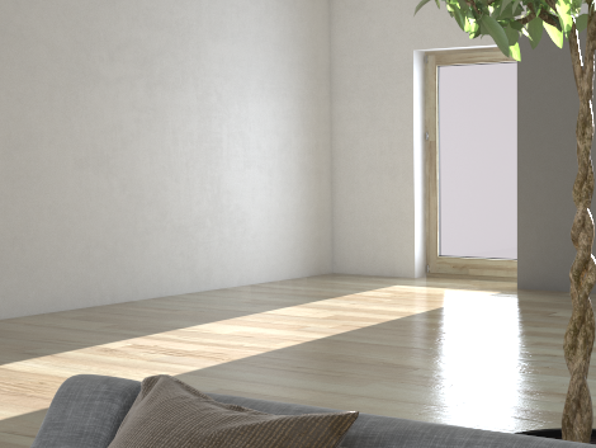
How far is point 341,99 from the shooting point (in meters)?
11.2

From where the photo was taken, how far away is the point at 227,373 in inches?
238

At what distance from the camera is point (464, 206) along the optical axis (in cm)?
1055

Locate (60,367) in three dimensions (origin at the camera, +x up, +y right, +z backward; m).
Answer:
(-0.78, -1.27, -6.40)

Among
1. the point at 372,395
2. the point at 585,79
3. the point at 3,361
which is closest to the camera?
the point at 585,79

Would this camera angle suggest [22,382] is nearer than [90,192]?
Yes

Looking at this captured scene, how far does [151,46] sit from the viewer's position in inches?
372

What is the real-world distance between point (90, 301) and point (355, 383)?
3.86 m

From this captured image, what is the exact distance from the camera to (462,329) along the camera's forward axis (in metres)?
7.37

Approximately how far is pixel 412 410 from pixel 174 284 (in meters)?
4.94

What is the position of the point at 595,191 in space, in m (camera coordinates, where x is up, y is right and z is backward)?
(0.28, 2.46, -9.12)

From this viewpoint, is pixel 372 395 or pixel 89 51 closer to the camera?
pixel 372 395

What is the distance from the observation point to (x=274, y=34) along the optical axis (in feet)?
34.7

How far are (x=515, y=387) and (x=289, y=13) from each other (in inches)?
240

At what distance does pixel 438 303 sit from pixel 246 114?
2728 millimetres

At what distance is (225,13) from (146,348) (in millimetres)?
4053

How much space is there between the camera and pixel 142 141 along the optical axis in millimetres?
9398

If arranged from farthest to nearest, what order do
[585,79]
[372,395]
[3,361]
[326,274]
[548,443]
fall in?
[326,274] → [3,361] → [372,395] → [585,79] → [548,443]

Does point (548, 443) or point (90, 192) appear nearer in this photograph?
point (548, 443)

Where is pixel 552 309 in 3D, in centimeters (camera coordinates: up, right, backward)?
(-64, 189, -826)

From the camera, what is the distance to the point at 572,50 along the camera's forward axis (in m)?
2.06

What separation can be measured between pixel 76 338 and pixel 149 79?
9.02ft

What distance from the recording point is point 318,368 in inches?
241
